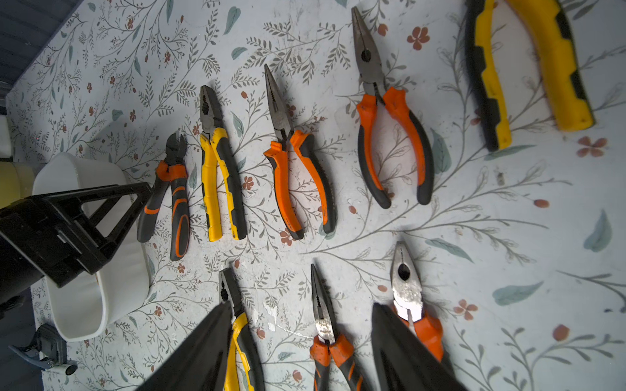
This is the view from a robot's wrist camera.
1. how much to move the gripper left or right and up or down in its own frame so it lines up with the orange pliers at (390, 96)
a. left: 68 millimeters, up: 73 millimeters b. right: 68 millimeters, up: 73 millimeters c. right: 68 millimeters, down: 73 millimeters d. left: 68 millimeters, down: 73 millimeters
b
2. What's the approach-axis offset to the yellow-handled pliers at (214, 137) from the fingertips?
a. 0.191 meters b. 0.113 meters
a
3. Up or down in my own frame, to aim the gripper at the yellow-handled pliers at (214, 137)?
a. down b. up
b
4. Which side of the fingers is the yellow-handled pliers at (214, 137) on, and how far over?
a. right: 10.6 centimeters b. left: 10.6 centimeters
b
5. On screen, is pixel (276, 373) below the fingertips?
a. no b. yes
b
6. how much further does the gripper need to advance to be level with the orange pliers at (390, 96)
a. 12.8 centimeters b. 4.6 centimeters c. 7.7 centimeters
a
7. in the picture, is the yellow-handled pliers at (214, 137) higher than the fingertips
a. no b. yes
b
